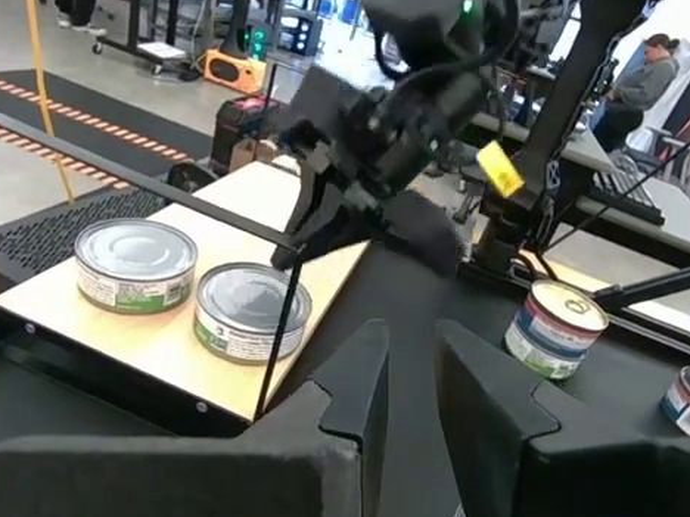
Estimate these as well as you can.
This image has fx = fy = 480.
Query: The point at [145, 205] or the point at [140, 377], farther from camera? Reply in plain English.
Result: The point at [145, 205] is the farther one.
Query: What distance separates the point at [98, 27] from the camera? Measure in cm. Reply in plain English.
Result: About 423.9 centimetres.
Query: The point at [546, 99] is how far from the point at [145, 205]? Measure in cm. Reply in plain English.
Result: Estimated: 87.7 centimetres.
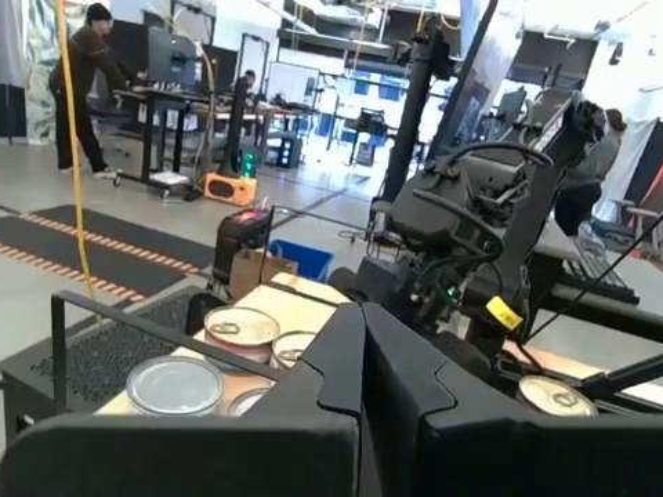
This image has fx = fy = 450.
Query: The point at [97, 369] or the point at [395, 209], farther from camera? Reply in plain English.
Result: The point at [97, 369] is the farther one.
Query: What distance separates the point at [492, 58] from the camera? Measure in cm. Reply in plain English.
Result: About 102.9 centimetres.
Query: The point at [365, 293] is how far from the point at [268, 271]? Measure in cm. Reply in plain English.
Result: Estimated: 176.7 centimetres.
